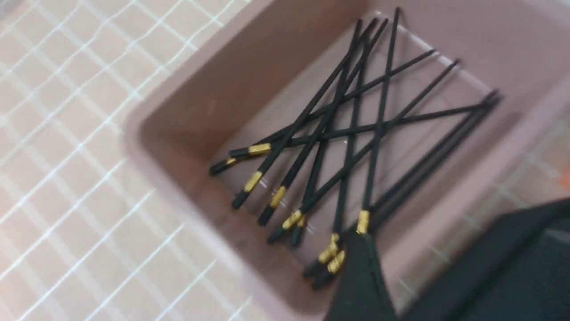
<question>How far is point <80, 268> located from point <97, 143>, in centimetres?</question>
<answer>approximately 11.3 centimetres</answer>
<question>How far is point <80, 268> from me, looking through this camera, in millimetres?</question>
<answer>approximately 347 millimetres</answer>
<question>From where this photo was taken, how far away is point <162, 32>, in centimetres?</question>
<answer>approximately 40.3 centimetres</answer>
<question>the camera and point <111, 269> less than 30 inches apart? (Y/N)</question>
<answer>Y</answer>
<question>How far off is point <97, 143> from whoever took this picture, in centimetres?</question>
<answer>approximately 37.9 centimetres</answer>
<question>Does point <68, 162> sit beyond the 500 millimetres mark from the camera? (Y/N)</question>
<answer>N</answer>
